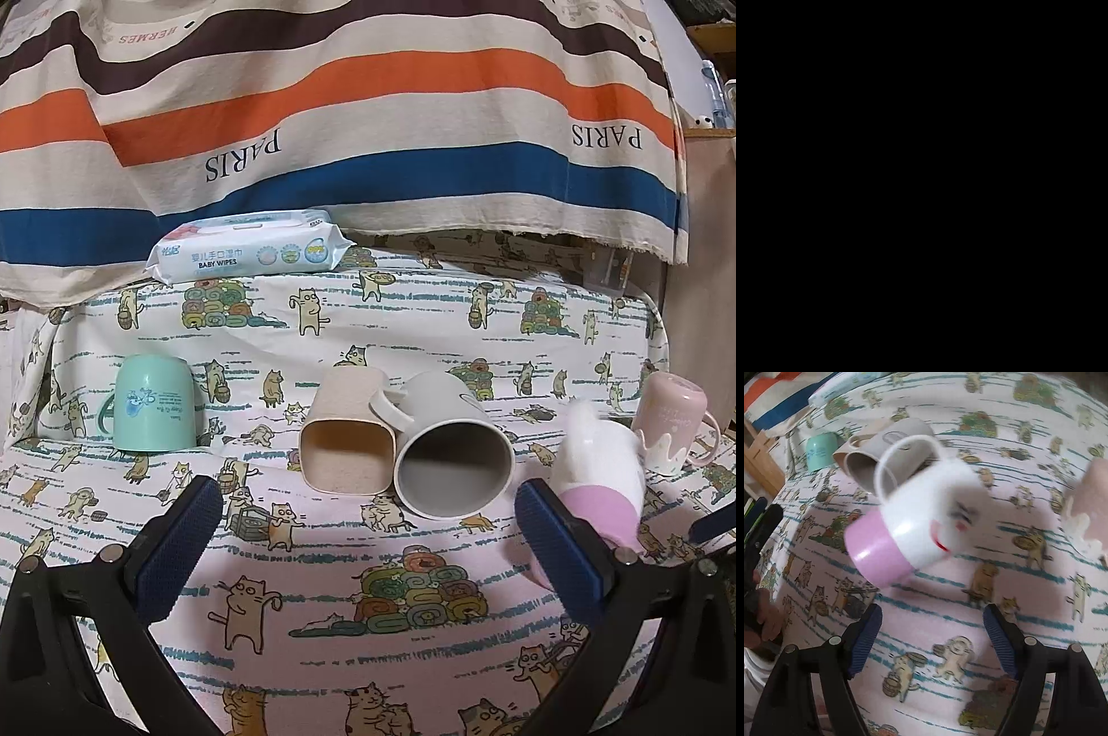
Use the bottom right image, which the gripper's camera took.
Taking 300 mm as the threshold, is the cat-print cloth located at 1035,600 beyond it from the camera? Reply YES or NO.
NO
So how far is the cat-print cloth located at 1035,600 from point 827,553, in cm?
About 25.1 cm
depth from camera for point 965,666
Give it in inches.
About 4.8 in
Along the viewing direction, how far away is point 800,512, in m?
About 0.277 m
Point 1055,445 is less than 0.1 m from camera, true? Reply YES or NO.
NO
